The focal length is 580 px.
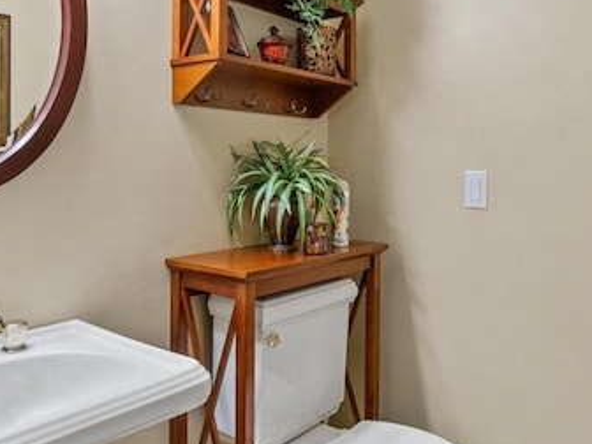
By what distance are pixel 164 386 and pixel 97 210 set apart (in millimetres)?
584

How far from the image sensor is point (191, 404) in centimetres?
112

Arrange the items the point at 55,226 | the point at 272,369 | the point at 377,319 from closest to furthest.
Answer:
the point at 55,226 → the point at 272,369 → the point at 377,319

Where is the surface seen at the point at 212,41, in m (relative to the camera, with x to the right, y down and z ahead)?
(-0.23, -0.49, 1.51)

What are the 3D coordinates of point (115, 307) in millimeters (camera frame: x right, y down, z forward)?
(-473, 219, 1538)

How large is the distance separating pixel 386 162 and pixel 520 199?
0.49m

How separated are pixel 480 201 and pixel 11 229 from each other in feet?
4.43

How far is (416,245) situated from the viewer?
201 cm

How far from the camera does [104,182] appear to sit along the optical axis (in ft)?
4.87

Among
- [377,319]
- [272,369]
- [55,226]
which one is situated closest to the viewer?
[55,226]

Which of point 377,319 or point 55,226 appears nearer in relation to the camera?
point 55,226

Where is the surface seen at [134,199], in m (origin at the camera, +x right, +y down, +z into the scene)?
(-0.44, -0.06, 1.56)

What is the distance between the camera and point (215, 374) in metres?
1.70

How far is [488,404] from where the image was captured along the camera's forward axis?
1.91 meters

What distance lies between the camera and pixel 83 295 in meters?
1.47

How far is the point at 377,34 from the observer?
6.64ft

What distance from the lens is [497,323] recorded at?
1.86 m

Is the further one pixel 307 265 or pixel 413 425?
pixel 413 425

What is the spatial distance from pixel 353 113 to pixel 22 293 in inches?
50.7

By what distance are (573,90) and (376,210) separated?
77 centimetres

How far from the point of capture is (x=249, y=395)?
1.54 meters

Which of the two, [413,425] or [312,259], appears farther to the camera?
[413,425]

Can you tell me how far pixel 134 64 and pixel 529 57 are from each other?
3.83ft
